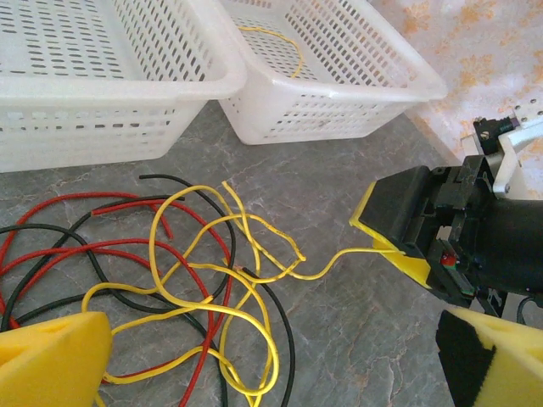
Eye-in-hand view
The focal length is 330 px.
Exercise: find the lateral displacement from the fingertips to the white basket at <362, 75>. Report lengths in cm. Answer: Approximately 11.9 cm right.
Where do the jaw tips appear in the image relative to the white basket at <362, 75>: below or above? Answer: The jaw tips appear below the white basket at <362, 75> in the image.
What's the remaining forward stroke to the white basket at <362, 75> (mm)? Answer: The white basket at <362, 75>: 405 mm.
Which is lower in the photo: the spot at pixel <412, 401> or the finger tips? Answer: In the photo, the spot at pixel <412, 401> appears lower than the finger tips.
